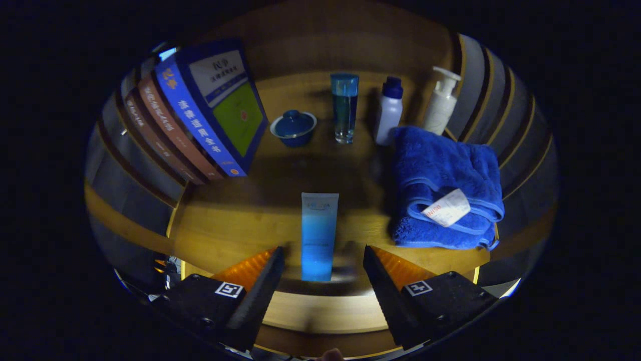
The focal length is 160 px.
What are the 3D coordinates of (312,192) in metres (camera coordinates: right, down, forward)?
(-0.016, 0.009, 0.227)

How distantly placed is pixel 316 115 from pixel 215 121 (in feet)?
0.71

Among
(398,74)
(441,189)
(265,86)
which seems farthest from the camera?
(265,86)

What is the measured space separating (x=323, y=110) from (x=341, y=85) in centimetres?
13.8

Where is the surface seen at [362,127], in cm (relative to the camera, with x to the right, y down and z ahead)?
(7.5, -13.6, 30.2)

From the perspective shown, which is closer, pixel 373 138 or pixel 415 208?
pixel 415 208

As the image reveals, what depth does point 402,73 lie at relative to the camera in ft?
0.67

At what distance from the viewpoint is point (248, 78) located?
0.20 meters

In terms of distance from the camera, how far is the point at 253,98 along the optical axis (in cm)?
24.2

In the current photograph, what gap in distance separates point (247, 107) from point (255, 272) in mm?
280

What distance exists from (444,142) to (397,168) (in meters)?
0.10

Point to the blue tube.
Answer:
(319, 235)

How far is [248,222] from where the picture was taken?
8.14 inches

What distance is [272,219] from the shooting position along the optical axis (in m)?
0.21

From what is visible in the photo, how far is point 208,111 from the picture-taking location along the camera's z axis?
0.453 ft

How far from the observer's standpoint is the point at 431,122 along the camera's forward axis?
0.21 m

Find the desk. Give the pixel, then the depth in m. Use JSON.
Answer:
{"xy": [235, 225], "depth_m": 0.204}

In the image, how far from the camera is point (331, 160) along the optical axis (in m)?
0.26

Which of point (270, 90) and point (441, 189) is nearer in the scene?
point (441, 189)
